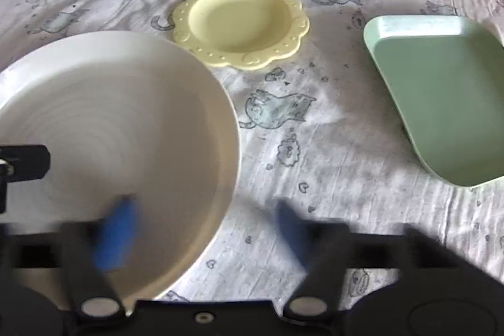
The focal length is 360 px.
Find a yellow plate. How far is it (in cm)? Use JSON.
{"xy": [240, 23], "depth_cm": 25.3}
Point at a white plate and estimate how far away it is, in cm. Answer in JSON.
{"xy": [114, 127], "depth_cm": 20.5}
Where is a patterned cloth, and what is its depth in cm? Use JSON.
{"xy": [309, 137], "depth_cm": 19.7}
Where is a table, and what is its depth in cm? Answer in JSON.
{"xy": [334, 180], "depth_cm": 18.1}
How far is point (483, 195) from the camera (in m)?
0.162
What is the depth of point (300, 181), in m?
0.183
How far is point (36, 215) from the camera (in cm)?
17.8
